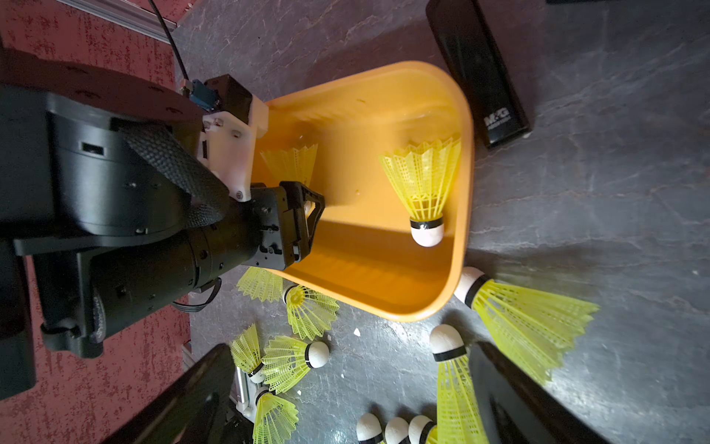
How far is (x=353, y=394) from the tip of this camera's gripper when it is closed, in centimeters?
25.1

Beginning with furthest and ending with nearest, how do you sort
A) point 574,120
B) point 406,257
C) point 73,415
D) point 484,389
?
point 73,415
point 406,257
point 574,120
point 484,389

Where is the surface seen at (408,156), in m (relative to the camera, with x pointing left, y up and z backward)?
(-0.038, 0.038, -0.165)

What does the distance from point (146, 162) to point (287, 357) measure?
27.6cm

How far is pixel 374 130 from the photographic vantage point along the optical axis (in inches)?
9.73

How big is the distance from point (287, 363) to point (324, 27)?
37.1 centimetres

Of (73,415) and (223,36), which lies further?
(73,415)

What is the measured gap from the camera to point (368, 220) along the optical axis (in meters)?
0.26

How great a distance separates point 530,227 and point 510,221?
0.01 m

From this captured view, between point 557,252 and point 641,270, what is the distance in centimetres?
3.9

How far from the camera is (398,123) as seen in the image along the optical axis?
0.23 m

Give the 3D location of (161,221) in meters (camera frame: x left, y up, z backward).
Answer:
(0.092, -0.002, -0.121)

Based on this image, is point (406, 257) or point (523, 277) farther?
point (406, 257)

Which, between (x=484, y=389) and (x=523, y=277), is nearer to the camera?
(x=484, y=389)

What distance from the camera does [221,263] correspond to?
17.6 cm

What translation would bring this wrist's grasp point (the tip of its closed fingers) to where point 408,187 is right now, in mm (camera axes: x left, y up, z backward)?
(-41, 71, -86)

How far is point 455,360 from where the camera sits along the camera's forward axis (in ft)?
0.64

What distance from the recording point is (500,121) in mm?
157

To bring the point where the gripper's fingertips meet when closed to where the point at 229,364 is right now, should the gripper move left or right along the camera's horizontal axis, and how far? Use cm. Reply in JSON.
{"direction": "left", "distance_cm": 4.5}

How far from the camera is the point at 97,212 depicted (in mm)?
105

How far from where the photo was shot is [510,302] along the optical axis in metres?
0.16

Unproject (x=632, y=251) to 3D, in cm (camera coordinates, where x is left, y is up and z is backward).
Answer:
(-17.0, -1.9, -14.9)

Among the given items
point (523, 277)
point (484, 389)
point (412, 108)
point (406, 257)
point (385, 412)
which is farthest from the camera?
point (385, 412)

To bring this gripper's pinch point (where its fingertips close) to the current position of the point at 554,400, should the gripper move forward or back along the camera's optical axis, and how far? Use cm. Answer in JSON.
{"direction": "back", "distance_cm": 3.1}

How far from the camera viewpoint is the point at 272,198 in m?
0.20

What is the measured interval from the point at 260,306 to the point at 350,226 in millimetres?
240

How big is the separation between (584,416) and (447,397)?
0.289ft
